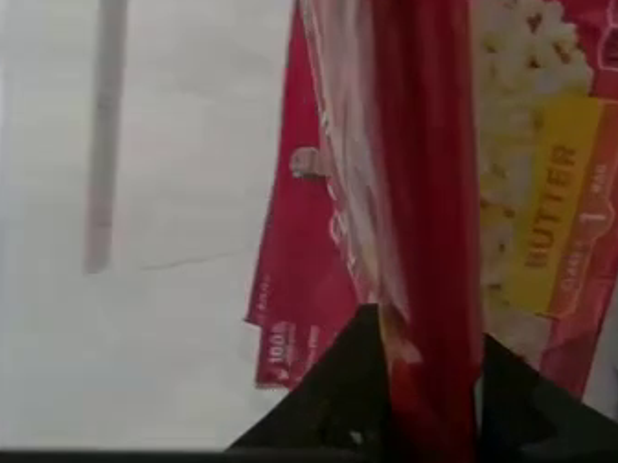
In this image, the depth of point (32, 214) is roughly 336 millimetres.
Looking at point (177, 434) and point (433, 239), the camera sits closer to point (433, 239).
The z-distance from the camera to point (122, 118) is 311 millimetres.
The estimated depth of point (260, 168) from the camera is 289 millimetres.
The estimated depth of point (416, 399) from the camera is 75 millimetres.
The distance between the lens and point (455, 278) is 71 millimetres.
